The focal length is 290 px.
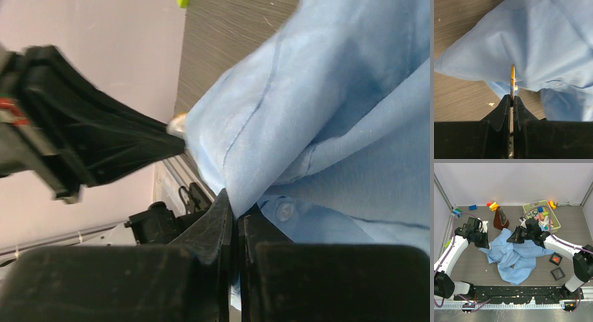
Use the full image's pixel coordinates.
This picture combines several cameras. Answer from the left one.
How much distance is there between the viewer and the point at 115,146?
0.791 ft

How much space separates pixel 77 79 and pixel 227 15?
0.294m

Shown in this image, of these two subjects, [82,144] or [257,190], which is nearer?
[257,190]

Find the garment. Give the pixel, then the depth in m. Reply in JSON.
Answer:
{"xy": [271, 134], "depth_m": 0.137}

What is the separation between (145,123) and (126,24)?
1.368ft

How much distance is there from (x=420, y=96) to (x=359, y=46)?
48 mm

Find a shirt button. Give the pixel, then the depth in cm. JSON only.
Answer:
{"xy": [284, 211], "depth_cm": 16.5}

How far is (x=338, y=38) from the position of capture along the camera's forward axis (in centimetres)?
16.3

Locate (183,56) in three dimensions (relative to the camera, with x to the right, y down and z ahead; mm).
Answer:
(-60, -206, 578)

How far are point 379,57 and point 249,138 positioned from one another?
0.107 metres

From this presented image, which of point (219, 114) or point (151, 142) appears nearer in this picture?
point (219, 114)

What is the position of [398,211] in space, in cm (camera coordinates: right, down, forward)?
(12.6, 3.4, 18.7)

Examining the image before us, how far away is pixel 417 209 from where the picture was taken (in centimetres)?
18.2

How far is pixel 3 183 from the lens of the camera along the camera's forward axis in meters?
0.634

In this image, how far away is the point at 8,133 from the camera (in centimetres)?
18.9

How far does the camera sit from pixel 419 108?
165 millimetres

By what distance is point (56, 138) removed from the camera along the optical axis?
0.679 ft

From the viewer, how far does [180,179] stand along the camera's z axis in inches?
25.99

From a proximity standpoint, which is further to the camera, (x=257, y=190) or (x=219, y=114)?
(x=219, y=114)
